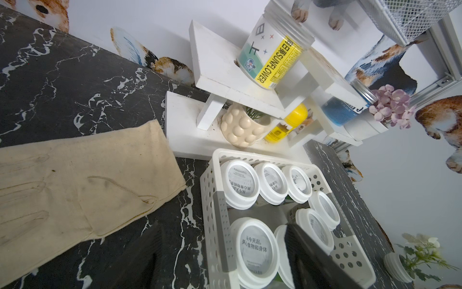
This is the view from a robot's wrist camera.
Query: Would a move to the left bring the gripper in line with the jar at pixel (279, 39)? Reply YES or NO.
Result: NO.
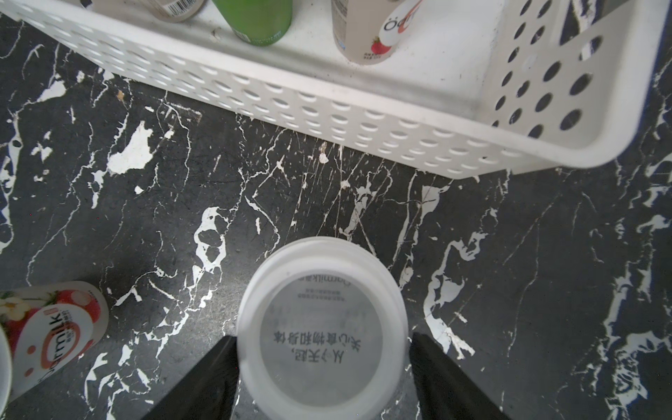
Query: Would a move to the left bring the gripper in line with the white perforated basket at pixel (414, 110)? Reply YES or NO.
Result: NO.
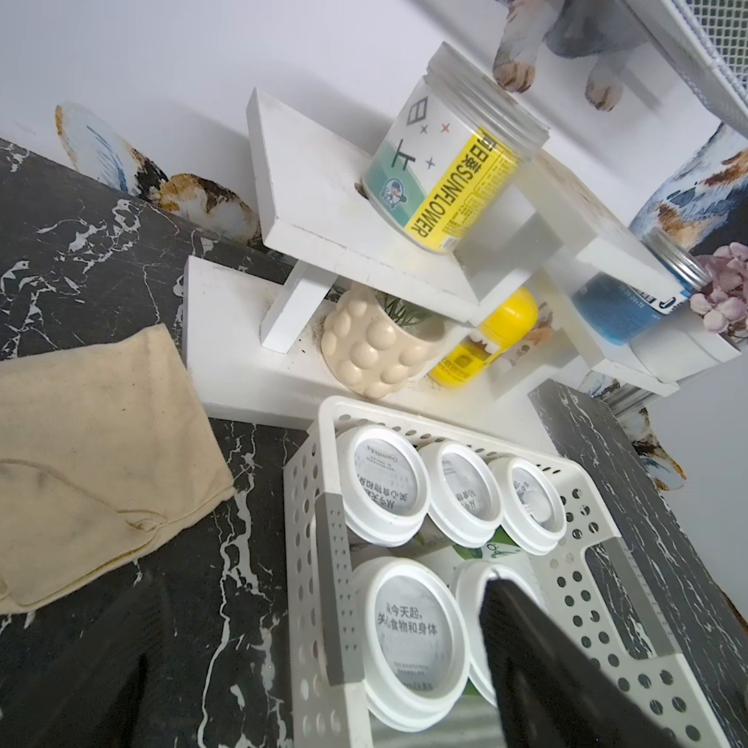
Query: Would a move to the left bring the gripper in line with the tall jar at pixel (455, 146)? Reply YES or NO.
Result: NO.
